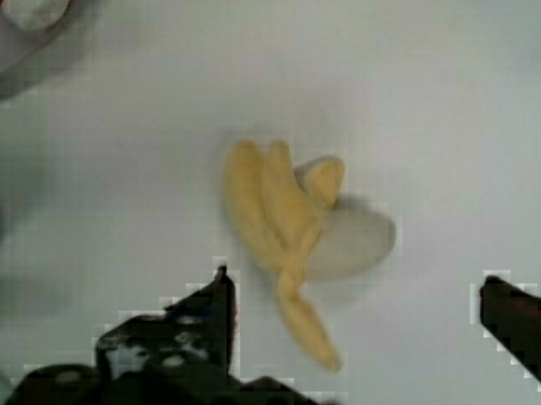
I'd like the distance from the camera to point (158,188). In centimetres, please. Number only.
31
I'd like the distance from the camera to point (242,75). In centimetres, please. Number only.
32
I'd like the distance from the camera to point (264,284). In centimetres, please. Number only.
31
I'd like the distance from the camera to point (198,29). In centimetres, please. Number only.
32
